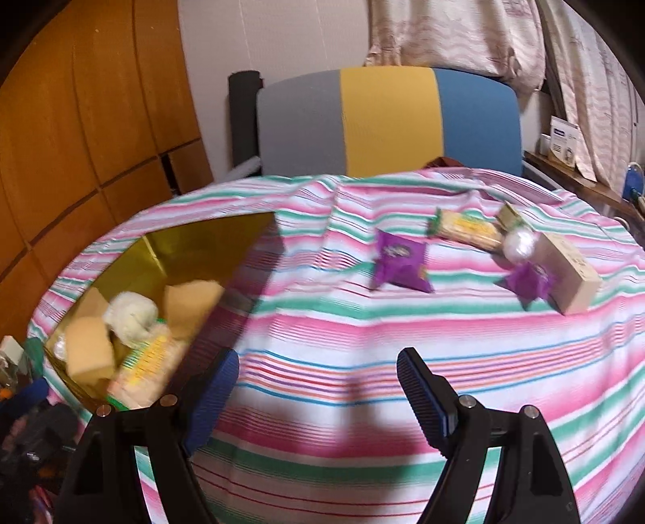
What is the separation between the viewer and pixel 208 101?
1.035m

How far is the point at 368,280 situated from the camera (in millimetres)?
223

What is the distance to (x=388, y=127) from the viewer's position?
0.759 m

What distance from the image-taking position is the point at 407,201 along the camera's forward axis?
37.7 centimetres

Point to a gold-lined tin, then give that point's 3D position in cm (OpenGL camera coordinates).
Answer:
(210, 242), at (-15.7, 5.4, -33.4)

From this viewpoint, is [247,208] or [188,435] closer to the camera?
[188,435]

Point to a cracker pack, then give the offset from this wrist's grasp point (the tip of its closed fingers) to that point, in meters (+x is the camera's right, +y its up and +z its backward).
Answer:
(464, 228), offset (0.183, 0.100, -0.135)

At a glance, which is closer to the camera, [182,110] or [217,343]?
[217,343]

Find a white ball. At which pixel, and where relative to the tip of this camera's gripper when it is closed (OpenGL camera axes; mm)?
[520, 244], offset (235, 77, -82)

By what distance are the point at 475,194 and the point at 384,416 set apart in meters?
0.402

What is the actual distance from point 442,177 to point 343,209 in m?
0.230

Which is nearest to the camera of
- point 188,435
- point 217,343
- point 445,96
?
point 188,435

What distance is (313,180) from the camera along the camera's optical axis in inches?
17.73

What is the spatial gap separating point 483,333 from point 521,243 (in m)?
0.136

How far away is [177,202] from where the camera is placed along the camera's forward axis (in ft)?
1.799

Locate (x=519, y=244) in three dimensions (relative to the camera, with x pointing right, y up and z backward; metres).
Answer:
(0.234, 0.040, -0.212)

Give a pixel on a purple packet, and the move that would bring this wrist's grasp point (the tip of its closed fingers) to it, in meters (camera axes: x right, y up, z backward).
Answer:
[401,262], offset (0.074, 0.051, -0.080)

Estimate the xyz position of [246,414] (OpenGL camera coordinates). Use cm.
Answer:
(-4.8, -9.3, -14.6)

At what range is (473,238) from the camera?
25.8cm

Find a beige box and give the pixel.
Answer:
(569,274)

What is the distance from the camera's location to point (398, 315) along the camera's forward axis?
20.2 centimetres

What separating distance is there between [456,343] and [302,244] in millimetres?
209
